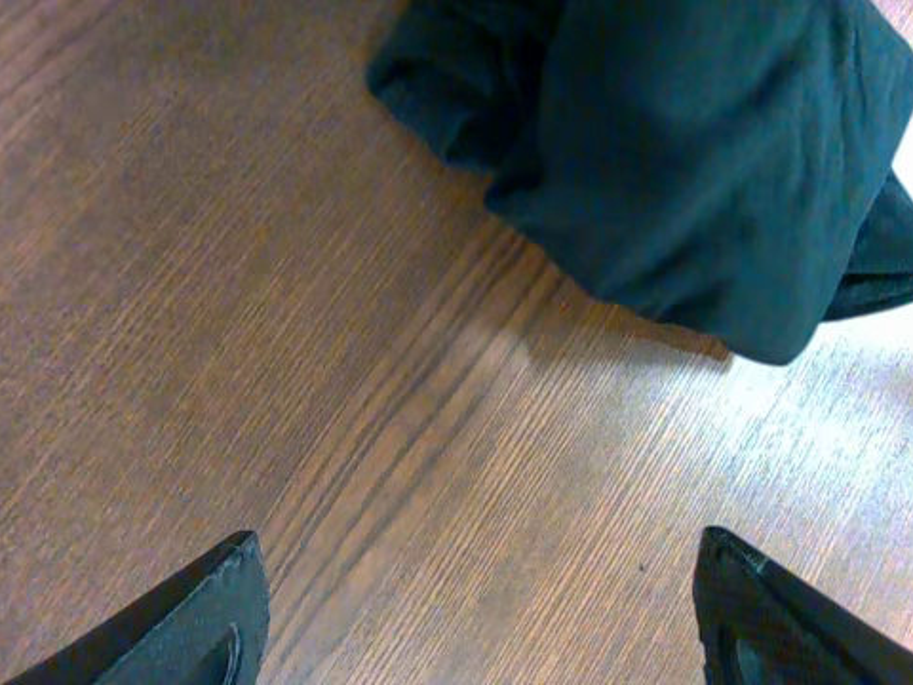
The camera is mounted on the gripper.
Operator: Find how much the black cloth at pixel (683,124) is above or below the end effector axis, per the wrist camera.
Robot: Target offset 5.0 centimetres up.
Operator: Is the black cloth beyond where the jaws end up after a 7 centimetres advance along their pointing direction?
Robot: Yes.
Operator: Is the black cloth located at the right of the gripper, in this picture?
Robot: Yes.
